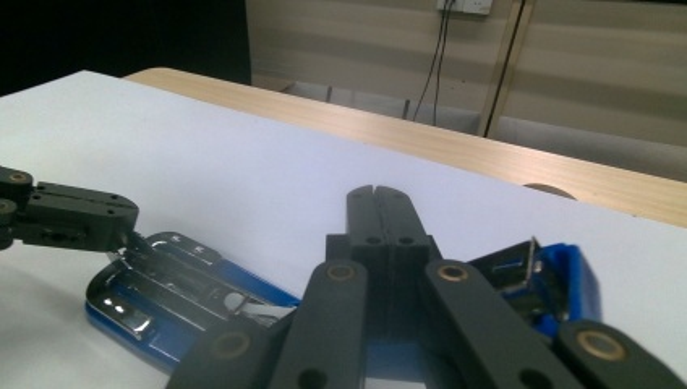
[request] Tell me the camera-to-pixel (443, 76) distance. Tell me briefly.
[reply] 1.311 metres.
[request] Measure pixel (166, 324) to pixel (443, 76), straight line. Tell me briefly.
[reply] Looks like 1.336 metres.
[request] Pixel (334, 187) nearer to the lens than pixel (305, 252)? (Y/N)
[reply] N
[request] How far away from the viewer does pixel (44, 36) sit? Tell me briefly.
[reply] Roughly 0.697 metres from the viewpoint.
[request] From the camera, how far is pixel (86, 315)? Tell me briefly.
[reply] Roughly 0.170 metres.
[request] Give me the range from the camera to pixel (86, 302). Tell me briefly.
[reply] About 0.166 metres.
